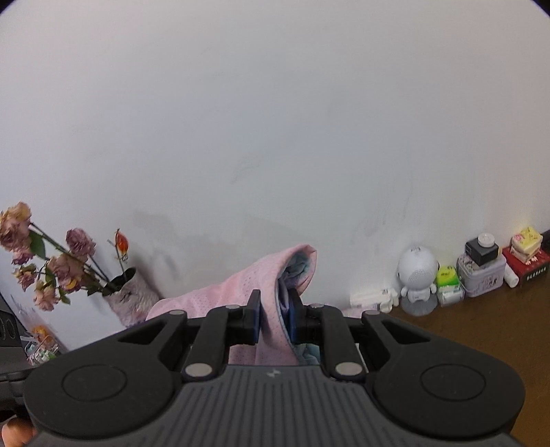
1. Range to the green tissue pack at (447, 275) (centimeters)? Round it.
44 cm
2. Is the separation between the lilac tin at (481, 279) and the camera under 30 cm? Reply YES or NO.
NO
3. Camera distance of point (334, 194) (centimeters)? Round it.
45 cm
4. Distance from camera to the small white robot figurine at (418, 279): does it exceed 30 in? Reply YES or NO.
NO
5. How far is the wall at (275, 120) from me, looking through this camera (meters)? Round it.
0.41 m
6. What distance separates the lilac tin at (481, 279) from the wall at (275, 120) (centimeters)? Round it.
51 cm
